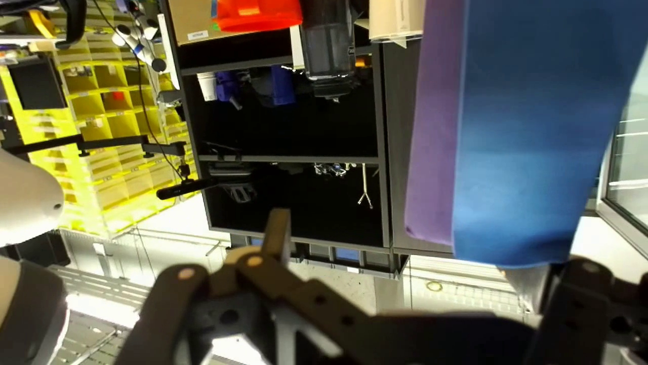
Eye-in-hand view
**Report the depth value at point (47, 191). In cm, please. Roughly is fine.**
Somewhere near 52 cm.

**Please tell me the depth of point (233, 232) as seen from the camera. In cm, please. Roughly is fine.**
172 cm from the camera.

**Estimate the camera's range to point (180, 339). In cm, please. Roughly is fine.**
8 cm or so.

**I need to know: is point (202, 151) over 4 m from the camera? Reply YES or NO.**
NO.

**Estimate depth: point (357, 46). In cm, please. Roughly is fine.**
Approximately 122 cm.

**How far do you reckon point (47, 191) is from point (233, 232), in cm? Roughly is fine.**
Around 122 cm.

